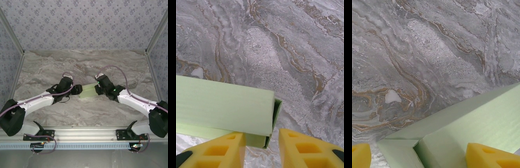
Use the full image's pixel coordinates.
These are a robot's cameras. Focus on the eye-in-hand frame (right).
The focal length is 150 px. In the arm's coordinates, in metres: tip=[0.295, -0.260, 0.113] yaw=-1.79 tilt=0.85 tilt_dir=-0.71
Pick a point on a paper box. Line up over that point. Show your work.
Paper box: at (476, 117)
Where the gripper would land: (416, 151)
Error right in the picture ≈ 0.044 m
Error up in the picture ≈ 0.022 m
Picture right, in the arm's axes = (cos(yaw), sin(yaw)) = (cos(-1.79), sin(-1.79)) = (-0.217, -0.976)
Picture up, in the arm's axes = (-sin(yaw), cos(yaw)) = (0.976, -0.217)
Move = error right × picture right + error up × picture up = 0.044 × (-0.217, -0.976) + 0.022 × (0.976, -0.217) = (0.012, -0.048) m
Goal = tip + move = (0.295, -0.260) + (0.012, -0.048) = (0.307, -0.308) m
Length of the move = √(0.012² + (-0.048)²) = 0.049 m
Lined up to begin with (within 0.02 m)? 0.049 ≥ 0.02, so no
